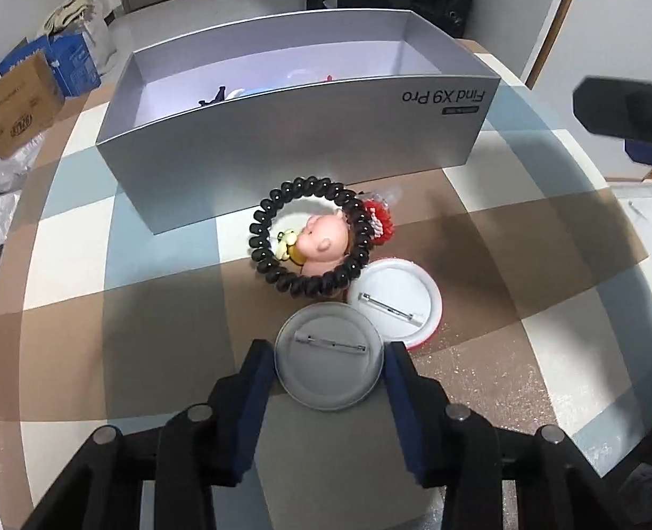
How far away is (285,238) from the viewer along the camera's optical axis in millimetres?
140

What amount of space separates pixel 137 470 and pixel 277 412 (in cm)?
6.3

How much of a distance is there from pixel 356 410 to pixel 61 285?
0.163 metres

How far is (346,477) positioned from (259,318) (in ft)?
0.238

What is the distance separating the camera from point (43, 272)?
0.452 feet

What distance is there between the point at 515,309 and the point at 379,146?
10.1 cm

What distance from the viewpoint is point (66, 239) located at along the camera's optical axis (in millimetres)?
148

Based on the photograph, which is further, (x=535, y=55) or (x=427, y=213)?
(x=535, y=55)

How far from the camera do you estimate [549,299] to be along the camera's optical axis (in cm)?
13.8

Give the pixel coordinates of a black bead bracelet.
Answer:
(309, 238)

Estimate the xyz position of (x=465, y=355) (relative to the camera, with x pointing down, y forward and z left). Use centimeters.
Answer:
(3.8, 12.6, -5.9)

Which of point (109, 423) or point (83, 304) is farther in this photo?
point (83, 304)

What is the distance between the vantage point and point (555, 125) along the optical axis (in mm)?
209

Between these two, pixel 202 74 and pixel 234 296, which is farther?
pixel 202 74

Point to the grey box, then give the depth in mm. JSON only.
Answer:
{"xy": [285, 143], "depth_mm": 130}

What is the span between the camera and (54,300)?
0.131 meters

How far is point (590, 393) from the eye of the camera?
11.3 cm

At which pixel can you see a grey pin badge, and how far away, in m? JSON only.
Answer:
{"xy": [329, 356], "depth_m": 0.120}

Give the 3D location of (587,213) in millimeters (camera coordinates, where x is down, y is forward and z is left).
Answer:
(-35, 166, -175)

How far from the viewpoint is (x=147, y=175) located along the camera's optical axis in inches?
4.69
